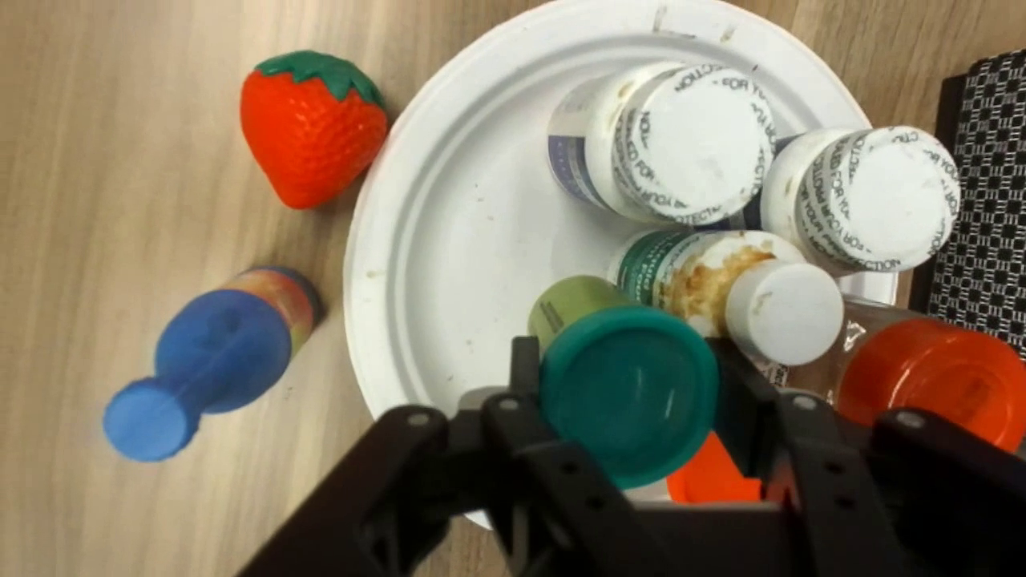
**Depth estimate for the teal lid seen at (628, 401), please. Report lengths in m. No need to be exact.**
0.16 meters

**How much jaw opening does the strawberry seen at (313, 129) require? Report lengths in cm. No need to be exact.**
4 centimeters

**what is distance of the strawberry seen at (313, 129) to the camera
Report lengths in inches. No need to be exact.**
7 inches

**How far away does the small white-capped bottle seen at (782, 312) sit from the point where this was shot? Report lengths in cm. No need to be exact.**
15 centimeters

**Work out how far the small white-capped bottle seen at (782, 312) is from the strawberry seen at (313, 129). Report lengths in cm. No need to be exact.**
14 centimeters

